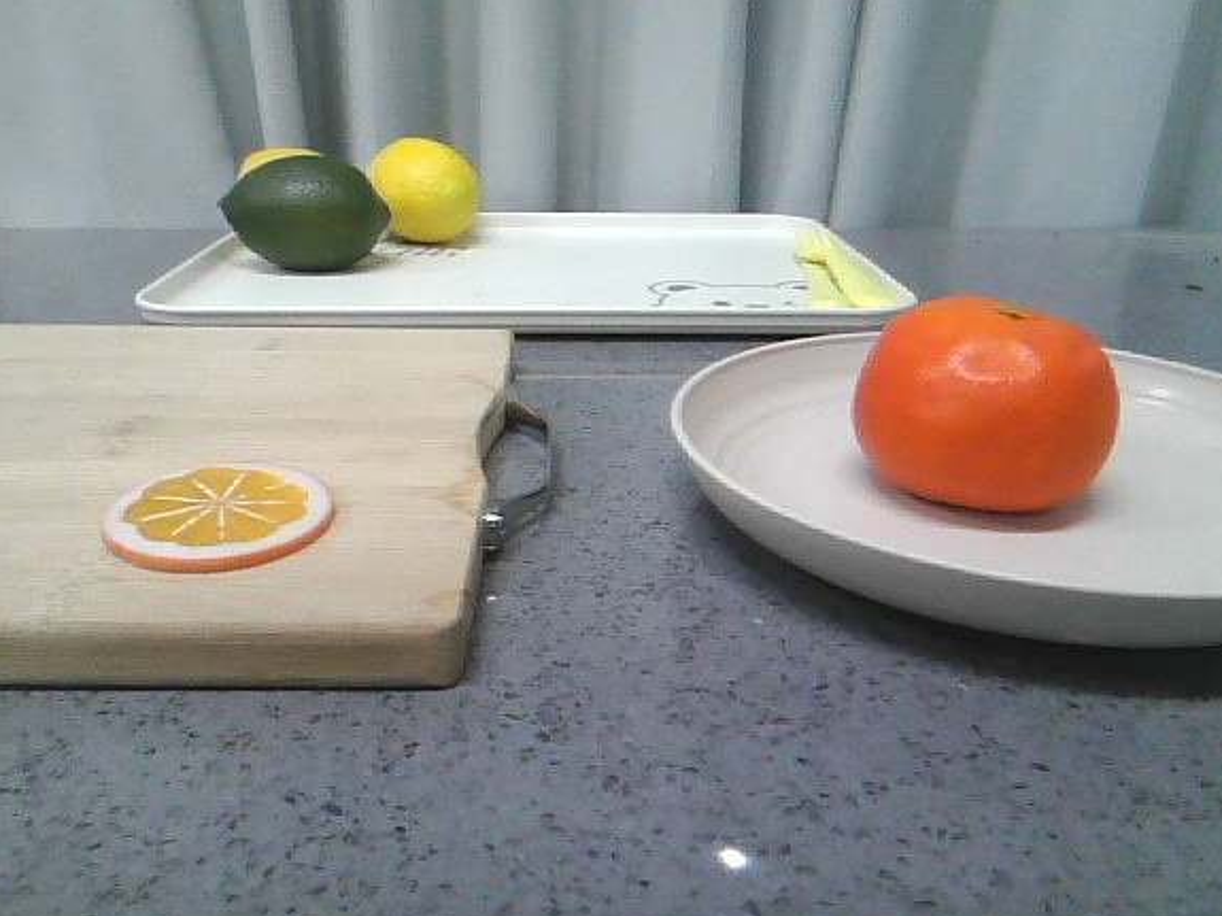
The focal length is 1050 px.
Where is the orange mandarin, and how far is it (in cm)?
(968, 400), 28.0 cm
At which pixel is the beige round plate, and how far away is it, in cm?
(770, 434), 36.3 cm
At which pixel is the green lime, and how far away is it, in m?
(300, 213), 0.573 m
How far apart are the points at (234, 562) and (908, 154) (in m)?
0.671
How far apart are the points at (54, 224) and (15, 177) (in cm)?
4.0
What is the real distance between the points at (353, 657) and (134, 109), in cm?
62.3
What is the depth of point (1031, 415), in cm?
27.6
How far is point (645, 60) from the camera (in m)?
0.737
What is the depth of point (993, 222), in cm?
80.8
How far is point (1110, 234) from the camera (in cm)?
76.8
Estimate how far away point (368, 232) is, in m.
0.590
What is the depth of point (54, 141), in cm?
74.3
